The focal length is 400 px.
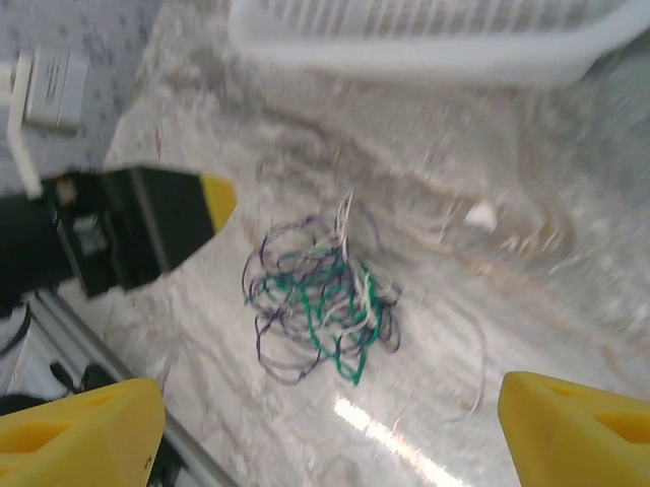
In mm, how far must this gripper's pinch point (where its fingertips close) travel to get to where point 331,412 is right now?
238

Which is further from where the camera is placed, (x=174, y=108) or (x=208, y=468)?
(x=174, y=108)

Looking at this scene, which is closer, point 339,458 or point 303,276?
point 339,458

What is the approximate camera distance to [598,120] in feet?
0.803

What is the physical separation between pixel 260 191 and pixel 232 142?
7.6 centimetres

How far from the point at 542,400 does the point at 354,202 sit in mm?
263

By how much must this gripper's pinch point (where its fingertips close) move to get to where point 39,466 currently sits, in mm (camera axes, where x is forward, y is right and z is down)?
(-36, -43, -3)

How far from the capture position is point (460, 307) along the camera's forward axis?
27.1 cm

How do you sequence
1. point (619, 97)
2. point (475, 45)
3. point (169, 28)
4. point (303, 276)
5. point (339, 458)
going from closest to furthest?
point (475, 45) < point (619, 97) < point (339, 458) < point (303, 276) < point (169, 28)

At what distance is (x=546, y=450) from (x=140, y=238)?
0.635ft

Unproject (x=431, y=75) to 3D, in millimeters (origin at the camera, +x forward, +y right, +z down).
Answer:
(309, 82, -132)

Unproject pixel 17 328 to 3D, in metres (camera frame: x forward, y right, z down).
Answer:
(0.612, -0.482, 0.132)

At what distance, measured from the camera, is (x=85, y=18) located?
0.548 metres

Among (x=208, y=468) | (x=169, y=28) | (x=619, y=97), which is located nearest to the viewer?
(x=619, y=97)

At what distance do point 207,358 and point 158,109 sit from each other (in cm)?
32.9

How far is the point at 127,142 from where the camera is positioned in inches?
21.29

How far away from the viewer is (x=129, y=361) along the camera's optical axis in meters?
0.460

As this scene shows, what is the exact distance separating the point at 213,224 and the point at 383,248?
138 millimetres

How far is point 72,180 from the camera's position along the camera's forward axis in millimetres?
196

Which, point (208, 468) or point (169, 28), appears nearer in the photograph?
point (208, 468)

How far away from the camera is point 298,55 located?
247 mm

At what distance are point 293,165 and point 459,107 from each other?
0.155 m

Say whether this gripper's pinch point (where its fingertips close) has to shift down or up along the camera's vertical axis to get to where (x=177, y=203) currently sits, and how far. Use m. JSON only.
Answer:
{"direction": "up", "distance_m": 0.057}

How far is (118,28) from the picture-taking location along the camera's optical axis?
582mm

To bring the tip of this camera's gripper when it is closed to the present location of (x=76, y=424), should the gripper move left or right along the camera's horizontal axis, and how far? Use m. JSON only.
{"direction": "left", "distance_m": 0.045}

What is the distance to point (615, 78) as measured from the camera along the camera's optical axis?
243 mm

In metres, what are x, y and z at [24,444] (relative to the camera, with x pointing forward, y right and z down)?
(0.072, -0.055, 0.037)
